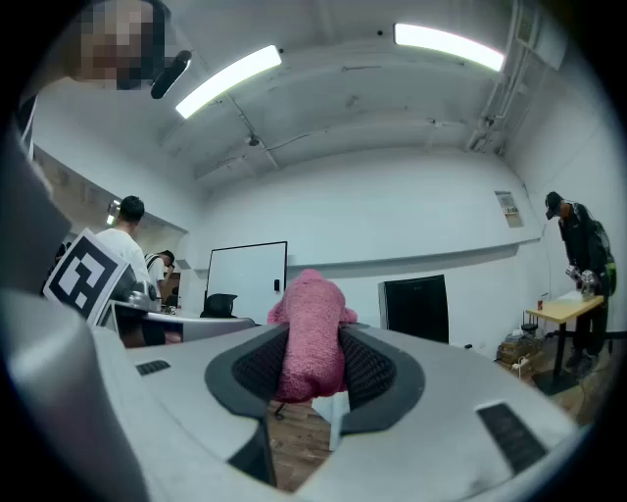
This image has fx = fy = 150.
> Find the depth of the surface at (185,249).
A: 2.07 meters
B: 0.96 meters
A
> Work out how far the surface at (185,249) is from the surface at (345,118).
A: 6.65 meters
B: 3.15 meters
B
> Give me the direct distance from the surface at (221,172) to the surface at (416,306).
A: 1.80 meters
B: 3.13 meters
B
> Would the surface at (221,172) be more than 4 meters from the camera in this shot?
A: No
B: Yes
A
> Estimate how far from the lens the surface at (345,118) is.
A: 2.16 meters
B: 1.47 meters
B
